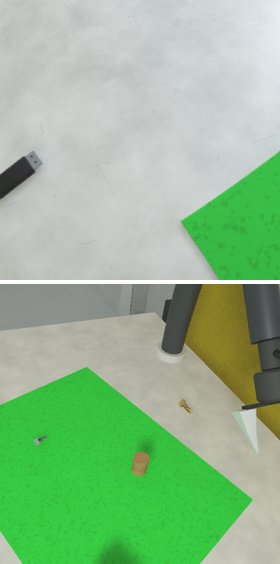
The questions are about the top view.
Could you estimate how far the plug seen at column 13, row 176 is from the camera? Use a full sentence. Measured from the camera, the plug seen at column 13, row 176 is 23.8 cm away.
Report the depth value at the spot at pixel column 256, row 39. Use a full sentence. In this image, the depth of the spot at pixel column 256, row 39 is roughly 29.4 cm.
Tell me how far into the scene the spot at pixel column 50, row 221 sits, measured from the camera. Use a full sentence. Seen from the camera, the spot at pixel column 50, row 221 lies at a depth of 22.7 cm.
Looking at this photo, what's the depth of the spot at pixel column 178, row 219? Use a full sentence. The z-distance from the camera to the spot at pixel column 178, row 219 is 22.3 cm.
From where this photo was taken, how far away is the spot at pixel column 185, row 242? Use a full sentence. The spot at pixel column 185, row 242 appears at a camera distance of 21.6 cm.
Judging from the image, how far is the plug seen at column 13, row 176 from the spot at pixel column 178, row 219? Use a full sentence. Taking depth into account, the plug seen at column 13, row 176 and the spot at pixel column 178, row 219 are 13.1 cm apart.
Give the depth of the spot at pixel column 269, row 122 relative to the camera. Use a full sentence. The photo places the spot at pixel column 269, row 122 at a depth of 25.3 cm.
which of the spot at pixel column 2, row 54 and the spot at pixel column 61, row 273 does the camera see from farther away
Use a full sentence. Ranking the spot at pixel column 2, row 54 and the spot at pixel column 61, row 273 by depth, the farther comes out as the spot at pixel column 2, row 54.
